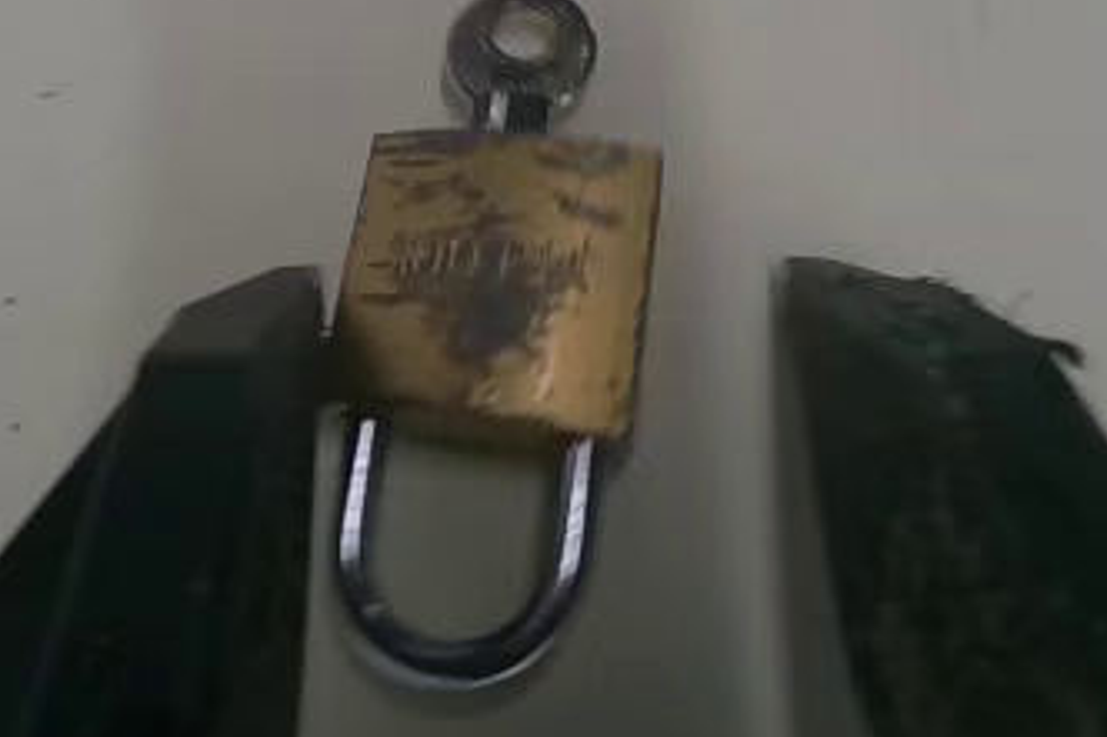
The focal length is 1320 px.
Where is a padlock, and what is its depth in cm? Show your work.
Location: (501, 245)
Edge pixels: (337, 319), (639, 356)
Size in pixels = √((639 − 337)² + (356 − 319)²) = 304 px
Real size ≈ 2.3 cm
Depth = focal length × real size / size in pixels = 1320 × 2.3 / 304 = 10.0 cm
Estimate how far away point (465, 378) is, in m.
0.093
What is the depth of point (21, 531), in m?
0.073
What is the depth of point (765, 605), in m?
0.092
